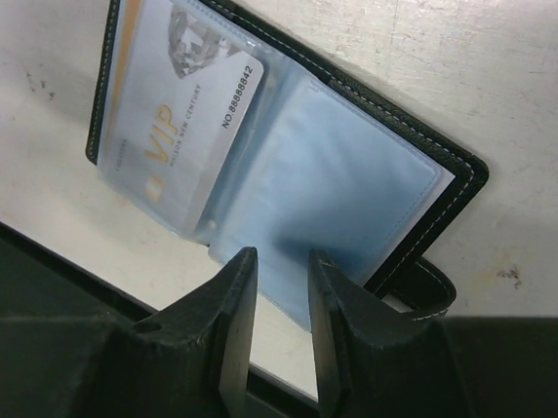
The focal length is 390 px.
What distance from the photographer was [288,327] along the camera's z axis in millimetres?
185

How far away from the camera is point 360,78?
0.410ft

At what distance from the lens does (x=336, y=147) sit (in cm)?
12.8

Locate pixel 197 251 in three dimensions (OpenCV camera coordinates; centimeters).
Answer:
(-4.1, 2.2, 19.7)

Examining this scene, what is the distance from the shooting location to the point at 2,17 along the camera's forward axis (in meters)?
0.201

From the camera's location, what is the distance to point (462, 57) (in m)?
0.108

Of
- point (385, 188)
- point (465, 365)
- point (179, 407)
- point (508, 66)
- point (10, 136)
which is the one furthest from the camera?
point (10, 136)

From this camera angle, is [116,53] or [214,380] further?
[116,53]

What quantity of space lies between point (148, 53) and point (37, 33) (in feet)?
0.287

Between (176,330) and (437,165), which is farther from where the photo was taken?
(437,165)

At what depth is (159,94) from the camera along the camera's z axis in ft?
0.502

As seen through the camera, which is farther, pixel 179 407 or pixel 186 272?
pixel 186 272

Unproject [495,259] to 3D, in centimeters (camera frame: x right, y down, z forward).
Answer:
(7.2, 1.7, 12.5)

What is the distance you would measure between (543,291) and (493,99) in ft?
0.212

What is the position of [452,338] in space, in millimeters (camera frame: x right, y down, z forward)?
(15, 11, 32)

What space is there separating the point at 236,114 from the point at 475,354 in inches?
4.81

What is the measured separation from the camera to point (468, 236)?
0.127 metres

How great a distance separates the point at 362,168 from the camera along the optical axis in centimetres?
12.6

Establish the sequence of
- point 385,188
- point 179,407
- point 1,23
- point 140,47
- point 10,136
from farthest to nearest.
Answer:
point 10,136 → point 1,23 → point 140,47 → point 385,188 → point 179,407

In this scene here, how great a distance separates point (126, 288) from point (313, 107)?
17.8 cm

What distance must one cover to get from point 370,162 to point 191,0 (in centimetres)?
8.3

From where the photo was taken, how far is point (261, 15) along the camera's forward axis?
5.25 inches

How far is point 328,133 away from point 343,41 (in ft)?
0.097
